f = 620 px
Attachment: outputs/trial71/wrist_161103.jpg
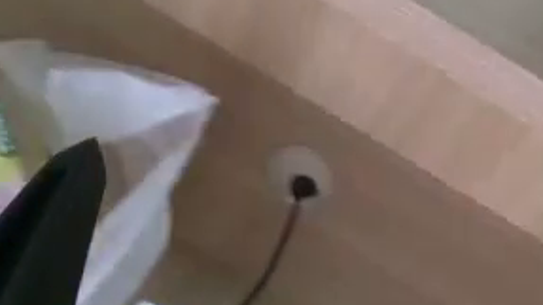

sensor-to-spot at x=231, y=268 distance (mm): 466
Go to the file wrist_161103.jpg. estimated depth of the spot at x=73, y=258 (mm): 108
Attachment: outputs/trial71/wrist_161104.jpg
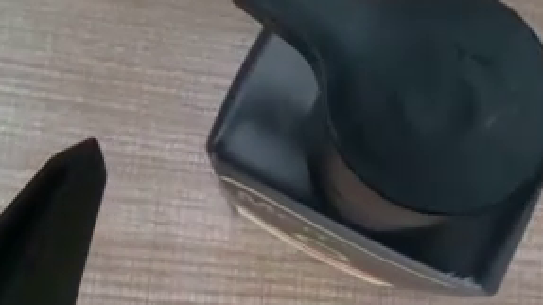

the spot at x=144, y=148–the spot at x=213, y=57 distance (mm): 40
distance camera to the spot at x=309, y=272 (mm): 208
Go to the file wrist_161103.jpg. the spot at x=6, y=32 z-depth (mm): 503
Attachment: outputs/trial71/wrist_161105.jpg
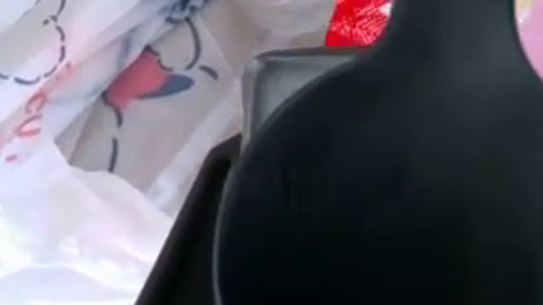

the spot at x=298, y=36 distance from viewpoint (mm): 259
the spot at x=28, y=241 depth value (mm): 159
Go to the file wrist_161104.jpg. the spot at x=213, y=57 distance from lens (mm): 222
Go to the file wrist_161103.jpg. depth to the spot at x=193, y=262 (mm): 460
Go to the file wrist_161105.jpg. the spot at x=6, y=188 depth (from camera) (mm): 162
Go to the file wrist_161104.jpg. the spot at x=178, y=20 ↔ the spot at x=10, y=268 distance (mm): 150
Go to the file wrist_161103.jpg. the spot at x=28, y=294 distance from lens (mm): 89
